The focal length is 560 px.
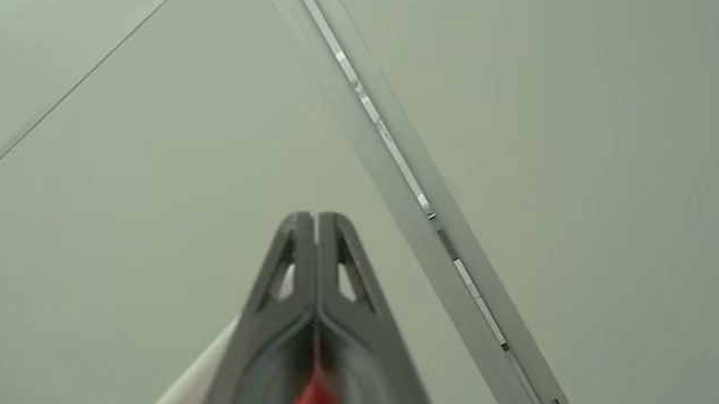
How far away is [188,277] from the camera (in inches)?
26.43

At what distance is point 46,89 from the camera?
2.379 feet

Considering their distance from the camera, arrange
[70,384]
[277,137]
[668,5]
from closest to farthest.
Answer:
[668,5], [277,137], [70,384]

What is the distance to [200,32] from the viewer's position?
25.06 inches

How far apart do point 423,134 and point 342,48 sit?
12.2cm

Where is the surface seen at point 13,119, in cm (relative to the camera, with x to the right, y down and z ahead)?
(-49.3, -11.8, 75.2)

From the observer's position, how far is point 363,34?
1.884 feet

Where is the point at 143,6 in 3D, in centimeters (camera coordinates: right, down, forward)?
(-26.4, -24.0, 66.0)

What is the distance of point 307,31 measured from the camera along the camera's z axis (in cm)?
58.6

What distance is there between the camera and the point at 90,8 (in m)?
0.69

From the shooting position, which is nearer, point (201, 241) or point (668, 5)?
point (668, 5)

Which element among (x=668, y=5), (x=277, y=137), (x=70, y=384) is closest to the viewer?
(x=668, y=5)

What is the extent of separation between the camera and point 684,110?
0.50m

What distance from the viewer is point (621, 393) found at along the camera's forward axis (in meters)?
0.54

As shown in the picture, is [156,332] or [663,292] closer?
[663,292]

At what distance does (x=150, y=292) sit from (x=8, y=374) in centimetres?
32.9

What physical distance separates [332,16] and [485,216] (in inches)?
9.97

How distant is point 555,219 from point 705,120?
0.471 feet

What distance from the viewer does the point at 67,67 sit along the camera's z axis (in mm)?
707

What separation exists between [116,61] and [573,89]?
527 mm

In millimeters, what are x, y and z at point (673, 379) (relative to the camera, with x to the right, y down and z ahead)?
(273, 155, 525)

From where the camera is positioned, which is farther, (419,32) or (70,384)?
(70,384)

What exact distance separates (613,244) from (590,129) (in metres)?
0.10
